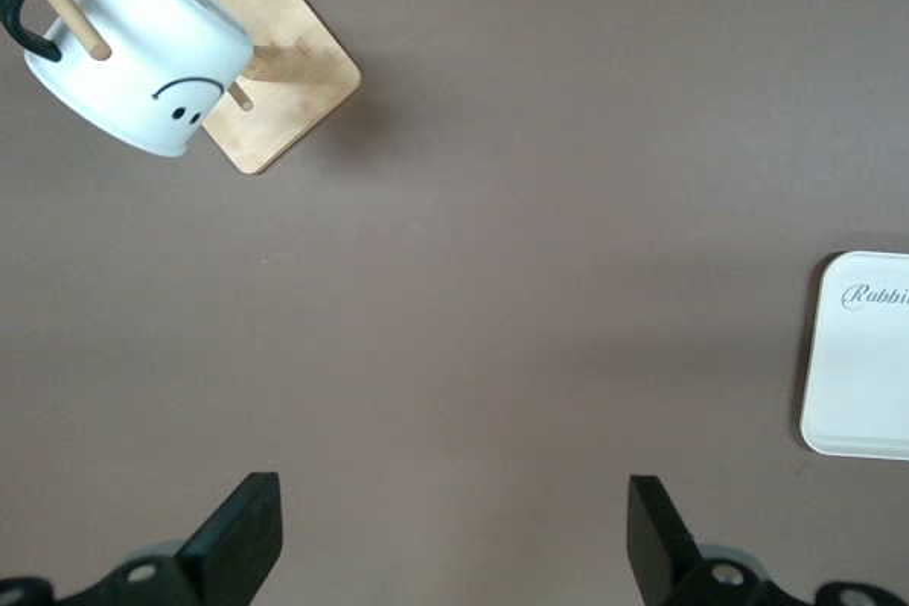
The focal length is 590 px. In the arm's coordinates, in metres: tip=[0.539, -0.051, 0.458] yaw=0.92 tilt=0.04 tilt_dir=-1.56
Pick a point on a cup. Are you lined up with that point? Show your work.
Cup: pixel (145, 57)
Spot straight below the gripper: (496, 293)
Error right in the image ≈ -0.182 m
Error up in the image ≈ 0.172 m
Image right, in the arm's axes = (cos(yaw), sin(yaw)) = (cos(0.92), sin(0.92)) = (0.606, 0.796)
Image up, in the arm's axes = (-sin(yaw), cos(yaw)) = (-0.796, 0.606)
Move = error right × image right + error up × image up = -0.182 × (0.606, 0.796) + 0.172 × (-0.796, 0.606) = (-0.247, -0.041) m
Goal = tip + move = (0.539, -0.051) + (-0.247, -0.041) = (0.292, -0.092) m
Distance to move = √((-0.247)² + (-0.041)²) = 0.250 m
Lined up (within 0.02 m)? 0.250 ≥ 0.02, so no
